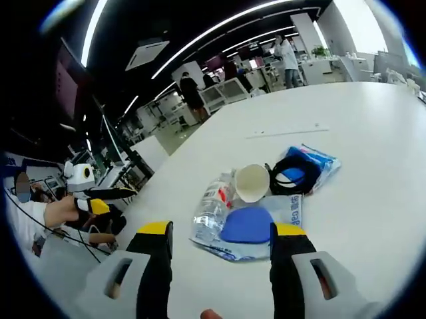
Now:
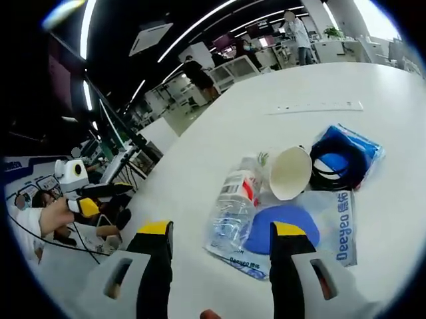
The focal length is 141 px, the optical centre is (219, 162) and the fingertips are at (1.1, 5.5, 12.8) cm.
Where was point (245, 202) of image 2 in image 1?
[220, 203]
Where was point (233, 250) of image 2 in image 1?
[212, 239]
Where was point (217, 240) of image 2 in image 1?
[200, 233]
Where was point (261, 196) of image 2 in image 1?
[234, 201]
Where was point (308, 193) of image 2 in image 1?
[269, 198]
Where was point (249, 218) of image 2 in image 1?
[223, 216]
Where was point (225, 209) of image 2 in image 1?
[206, 208]
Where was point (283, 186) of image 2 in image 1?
[247, 192]
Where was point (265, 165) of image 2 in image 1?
[234, 177]
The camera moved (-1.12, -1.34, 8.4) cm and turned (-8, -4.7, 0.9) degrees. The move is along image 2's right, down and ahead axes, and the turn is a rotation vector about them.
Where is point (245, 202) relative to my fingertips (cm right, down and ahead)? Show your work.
In image 1: (220, 203)
Lens distortion: small
With the camera's turn undone = (220, 203) rotated by (8, 4.7, -0.9) degrees = (232, 182)
Parallax in y = 182 − 202 = -20 px
Pixels from centre = 182 − 162 = 20 px
Depth = (focal length × move down − pixels from centre × move ahead) ÷ parallax = (141 × (-1.34) − 20 × 8.4) ÷ (-20) = (-188.94 − 168) ÷ (-20) = -356.94 ÷ (-20) = 17.8 cm
Right of the camera ≈ 3.5 cm
Down from the camera ≈ 5.3 cm
Offset = (right, down, depth) − fingertips = (3.5, 5.3, 17.8) − (1.1, 5.5, 12.8) = (2.4, -0.2, 5.0) cm
Between the fingers? no
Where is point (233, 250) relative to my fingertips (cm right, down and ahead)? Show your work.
In image 1: (212, 239)
Lens distortion: significant, but it mostly cancels in the depth
With the camera's turn undone = (212, 239) rotated by (8, 4.7, -0.9) degrees = (225, 215)
Parallax in y = 215 − 250 = -35 px
Pixels from centre = 215 − 162 = 53 px
Depth = (focal length × move down − pixels from centre × move ahead) ÷ parallax = (141 × (-1.34) − 53 × 8.4) ÷ (-35) = (-188.94 − 445.2) ÷ (-35) = -634.14 ÷ (-35) = 18.1 cm
Right of the camera ≈ 2.2 cm
Down from the camera ≈ 13.2 cm
Offset = (right, down, depth) − fingertips = (2.2, 13.2, 18.1) − (1.1, 5.5, 12.8) = (1.1, 7.7, 5.3) cm
Between the fingers? no
